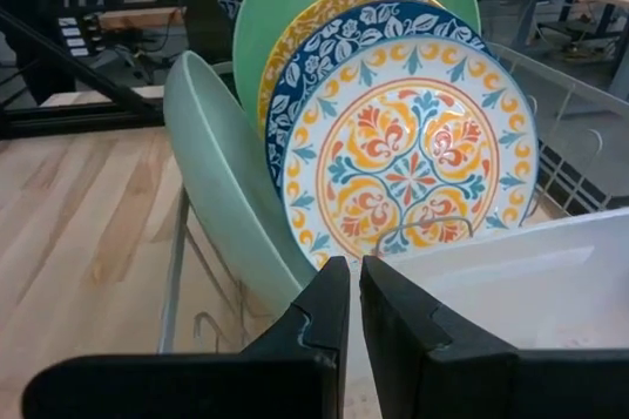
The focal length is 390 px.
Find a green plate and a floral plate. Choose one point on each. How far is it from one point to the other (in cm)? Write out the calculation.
Green plate: at (254, 29), depth ≈ 34.1 cm
Floral plate: at (413, 136), depth ≈ 28.8 cm
Offset across the image ≈ 16.8 cm
Depth offset = 34.1 − 28.8 = 5.3 cm
Straight-line distance = √(offset across the image² + depth offset²) = √(16.8² + 5.3²) = 17.6 cm
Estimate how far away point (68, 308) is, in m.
0.325
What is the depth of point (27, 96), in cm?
60.6
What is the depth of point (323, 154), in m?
0.278
